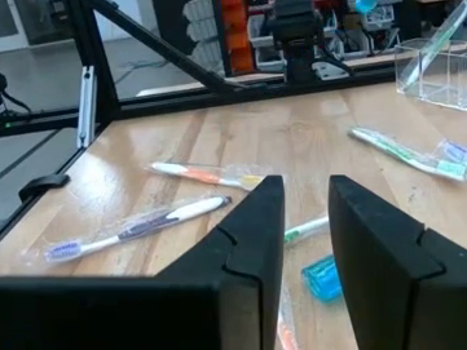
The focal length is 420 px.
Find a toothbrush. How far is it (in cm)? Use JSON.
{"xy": [69, 251], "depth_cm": 39.6}
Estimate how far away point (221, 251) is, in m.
0.065
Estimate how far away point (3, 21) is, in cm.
464.5
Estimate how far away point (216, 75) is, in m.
0.756
